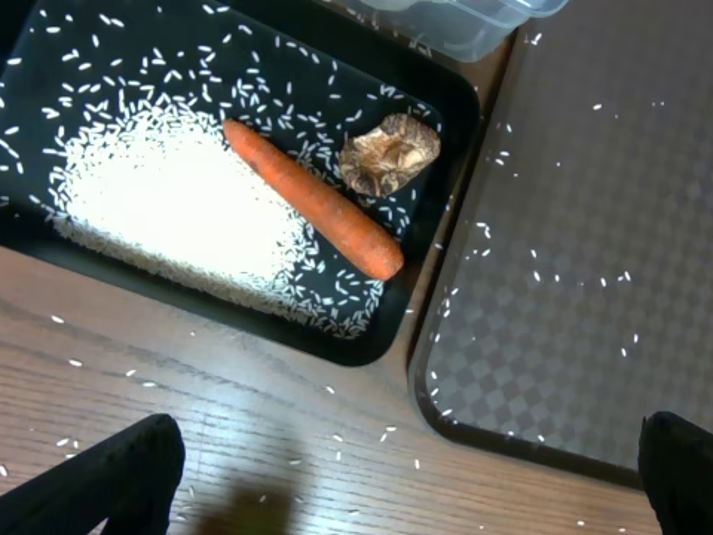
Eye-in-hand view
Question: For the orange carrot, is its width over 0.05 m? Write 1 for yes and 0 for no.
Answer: 0

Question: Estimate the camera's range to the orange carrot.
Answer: 0.289 m

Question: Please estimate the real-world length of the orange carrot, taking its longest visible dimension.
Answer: 0.132 m

